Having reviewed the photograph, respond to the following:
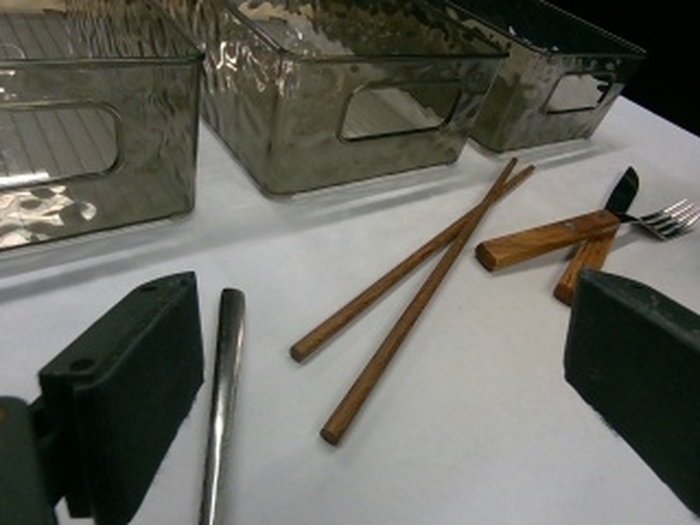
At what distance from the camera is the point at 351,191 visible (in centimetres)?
27.5

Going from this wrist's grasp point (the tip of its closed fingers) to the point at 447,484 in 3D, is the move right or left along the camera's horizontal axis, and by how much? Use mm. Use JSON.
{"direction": "right", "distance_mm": 24}

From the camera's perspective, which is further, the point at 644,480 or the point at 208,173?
the point at 208,173

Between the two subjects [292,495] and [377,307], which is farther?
[377,307]

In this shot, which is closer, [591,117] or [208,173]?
[208,173]

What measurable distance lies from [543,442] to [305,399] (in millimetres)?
93

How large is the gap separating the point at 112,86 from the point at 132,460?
142 mm

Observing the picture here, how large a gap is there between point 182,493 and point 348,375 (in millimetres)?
70

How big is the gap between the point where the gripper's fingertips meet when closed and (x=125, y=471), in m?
0.066

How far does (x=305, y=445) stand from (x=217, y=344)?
50 millimetres

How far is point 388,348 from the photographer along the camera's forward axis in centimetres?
18.9

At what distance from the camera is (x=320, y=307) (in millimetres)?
204

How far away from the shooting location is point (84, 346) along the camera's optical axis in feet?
0.218

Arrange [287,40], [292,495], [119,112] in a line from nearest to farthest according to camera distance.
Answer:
[292,495], [119,112], [287,40]

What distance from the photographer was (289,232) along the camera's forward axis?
236 millimetres

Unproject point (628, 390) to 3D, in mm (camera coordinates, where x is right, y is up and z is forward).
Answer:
(47, -22, 80)

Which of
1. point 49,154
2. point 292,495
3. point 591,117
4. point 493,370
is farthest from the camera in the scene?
point 591,117

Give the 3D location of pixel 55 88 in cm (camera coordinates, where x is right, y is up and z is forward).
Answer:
(-9.7, 5.7, 15.4)

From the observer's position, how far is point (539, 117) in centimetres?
34.6

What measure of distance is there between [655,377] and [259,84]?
20.3 cm

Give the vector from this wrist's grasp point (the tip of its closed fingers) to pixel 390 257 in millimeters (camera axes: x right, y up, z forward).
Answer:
(11, 10, 127)

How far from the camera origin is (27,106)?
0.501 ft

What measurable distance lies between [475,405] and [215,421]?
9.8cm

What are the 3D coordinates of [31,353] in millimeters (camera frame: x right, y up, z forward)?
(-107, -31, 159)

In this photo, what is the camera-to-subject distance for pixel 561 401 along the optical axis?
197 mm

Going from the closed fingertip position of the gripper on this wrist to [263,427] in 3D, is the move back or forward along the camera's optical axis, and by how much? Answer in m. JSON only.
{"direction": "forward", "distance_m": 0.045}

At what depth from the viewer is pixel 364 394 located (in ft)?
0.561
